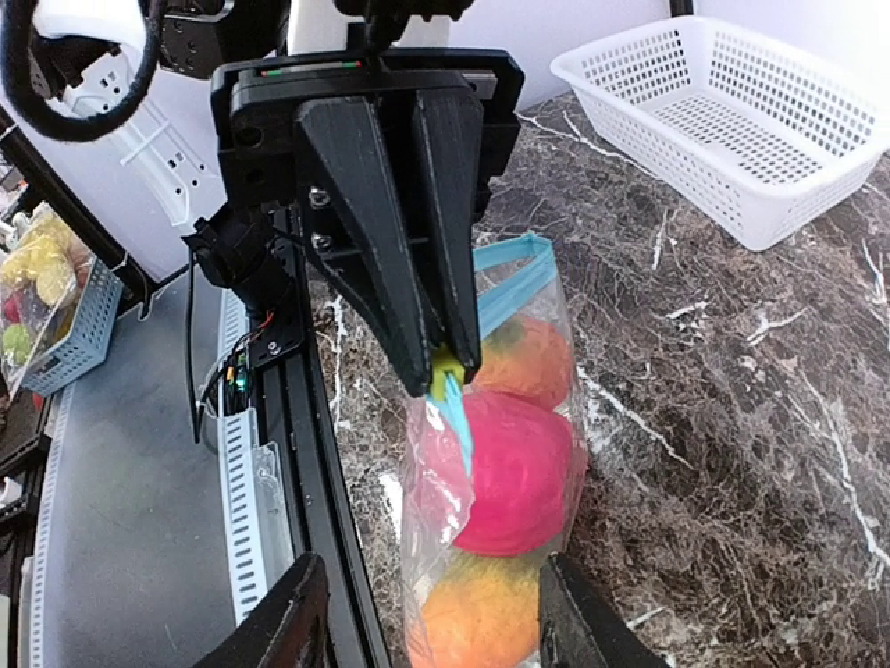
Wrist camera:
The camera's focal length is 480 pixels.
distance from fingertips to the food at pixel x=508, y=451: 88 millimetres
